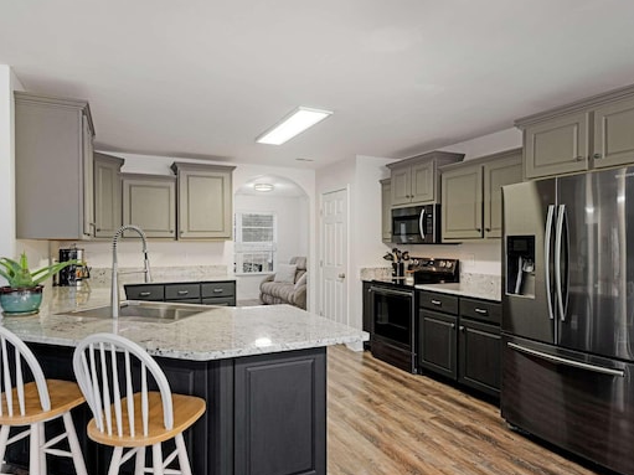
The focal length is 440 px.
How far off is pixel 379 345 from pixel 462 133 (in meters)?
2.42

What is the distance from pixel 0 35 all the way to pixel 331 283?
14.2 feet

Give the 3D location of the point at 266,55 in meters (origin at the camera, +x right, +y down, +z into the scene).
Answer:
(-0.29, -1.03, 2.51)

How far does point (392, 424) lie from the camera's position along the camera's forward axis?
3.18 m

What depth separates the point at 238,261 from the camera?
31.2ft

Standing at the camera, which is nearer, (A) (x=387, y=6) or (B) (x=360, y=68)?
(A) (x=387, y=6)

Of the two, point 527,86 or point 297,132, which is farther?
point 297,132

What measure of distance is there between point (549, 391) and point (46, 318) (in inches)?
121

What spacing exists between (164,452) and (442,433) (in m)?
1.85

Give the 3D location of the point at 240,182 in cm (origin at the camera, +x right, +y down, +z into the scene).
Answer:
(-103, -73, 591)

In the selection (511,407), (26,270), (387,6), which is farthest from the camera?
(511,407)

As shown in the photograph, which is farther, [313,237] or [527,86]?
[313,237]

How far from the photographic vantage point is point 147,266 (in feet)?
9.42

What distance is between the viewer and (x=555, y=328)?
2740 millimetres

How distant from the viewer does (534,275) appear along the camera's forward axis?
9.62 ft

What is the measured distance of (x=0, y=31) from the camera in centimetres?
223

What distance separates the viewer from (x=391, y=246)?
553 cm

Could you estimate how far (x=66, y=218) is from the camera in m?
2.94

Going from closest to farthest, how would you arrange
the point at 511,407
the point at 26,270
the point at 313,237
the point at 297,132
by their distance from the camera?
the point at 26,270 < the point at 511,407 < the point at 297,132 < the point at 313,237

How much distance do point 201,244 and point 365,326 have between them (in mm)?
2333

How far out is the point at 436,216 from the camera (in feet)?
15.1

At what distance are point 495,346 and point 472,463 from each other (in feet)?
3.65

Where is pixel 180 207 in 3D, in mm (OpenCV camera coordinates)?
(-1621, -353, 5248)
